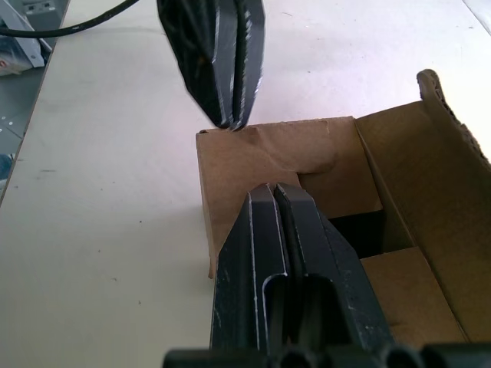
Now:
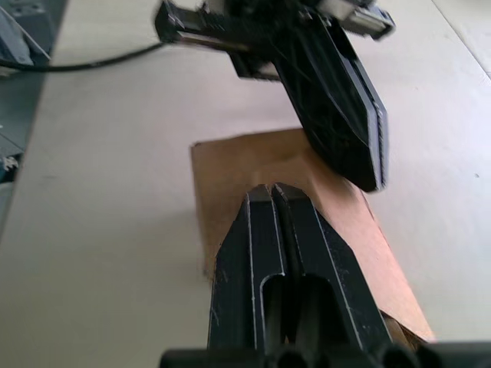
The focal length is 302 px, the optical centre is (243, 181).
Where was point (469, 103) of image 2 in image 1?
out of view
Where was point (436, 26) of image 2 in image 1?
[459, 17]
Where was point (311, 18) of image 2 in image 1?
out of view
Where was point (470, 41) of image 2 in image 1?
out of view
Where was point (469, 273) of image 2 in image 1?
out of view
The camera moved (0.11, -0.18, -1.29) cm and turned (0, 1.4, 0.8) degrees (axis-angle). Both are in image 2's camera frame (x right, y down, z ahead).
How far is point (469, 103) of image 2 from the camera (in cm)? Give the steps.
Same point in image 1: out of view, so can't triangulate
Estimated depth ≈ 24.5 cm
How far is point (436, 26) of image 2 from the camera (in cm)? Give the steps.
Same point in image 1: (459, 17)
Lens distortion: too large to triangulate
Estimated depth ≈ 30.0 cm
